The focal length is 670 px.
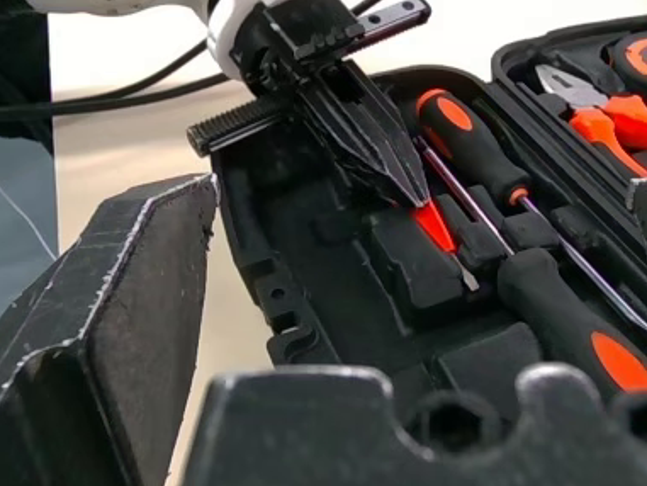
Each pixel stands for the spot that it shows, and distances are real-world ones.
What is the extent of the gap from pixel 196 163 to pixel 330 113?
8.6 cm

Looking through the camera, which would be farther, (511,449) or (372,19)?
(372,19)

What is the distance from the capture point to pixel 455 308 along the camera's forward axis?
249mm

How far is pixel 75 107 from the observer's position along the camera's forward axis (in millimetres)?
371

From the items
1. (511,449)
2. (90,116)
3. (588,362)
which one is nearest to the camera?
(511,449)

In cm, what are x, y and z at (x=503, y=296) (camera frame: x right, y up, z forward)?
(6.6, -1.9, 24.4)

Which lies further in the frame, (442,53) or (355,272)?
(442,53)

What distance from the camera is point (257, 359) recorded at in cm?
25.4

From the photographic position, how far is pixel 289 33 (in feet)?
0.86

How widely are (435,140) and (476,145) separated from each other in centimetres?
2.4

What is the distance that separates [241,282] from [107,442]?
0.696 ft

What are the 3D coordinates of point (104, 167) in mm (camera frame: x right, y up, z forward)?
(-107, 38, 339)

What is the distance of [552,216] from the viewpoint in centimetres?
26.7

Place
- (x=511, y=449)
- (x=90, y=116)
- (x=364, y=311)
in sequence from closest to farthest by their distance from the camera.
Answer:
(x=511, y=449), (x=364, y=311), (x=90, y=116)

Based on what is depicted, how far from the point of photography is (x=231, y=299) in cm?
27.4

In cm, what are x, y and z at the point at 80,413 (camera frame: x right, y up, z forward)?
(-2.2, -1.6, 6.6)

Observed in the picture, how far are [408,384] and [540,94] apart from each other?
176 millimetres

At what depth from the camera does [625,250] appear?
24.9 cm

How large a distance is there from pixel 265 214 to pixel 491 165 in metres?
0.10

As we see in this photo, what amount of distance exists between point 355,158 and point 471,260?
0.07 meters

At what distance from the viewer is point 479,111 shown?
324mm

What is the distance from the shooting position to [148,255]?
2.98 inches

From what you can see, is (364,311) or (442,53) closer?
(364,311)
